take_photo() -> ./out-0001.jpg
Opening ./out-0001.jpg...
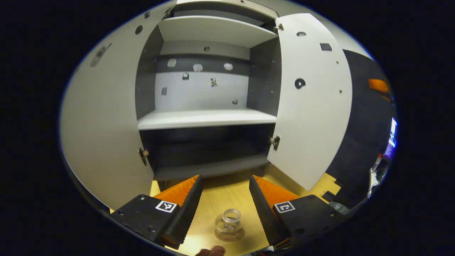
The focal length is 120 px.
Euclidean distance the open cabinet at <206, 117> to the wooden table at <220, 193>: 31.9 centimetres.
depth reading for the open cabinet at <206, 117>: 33.0 centimetres.
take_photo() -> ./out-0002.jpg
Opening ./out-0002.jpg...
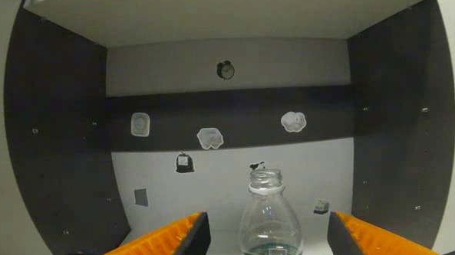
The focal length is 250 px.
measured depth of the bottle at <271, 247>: 18.9 centimetres.
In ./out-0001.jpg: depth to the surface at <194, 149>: 45.4 centimetres.
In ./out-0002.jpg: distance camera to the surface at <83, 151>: 35.5 centimetres.
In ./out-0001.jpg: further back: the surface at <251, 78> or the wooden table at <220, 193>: The surface at <251, 78>.
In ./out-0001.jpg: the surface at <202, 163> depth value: 37.2 centimetres.
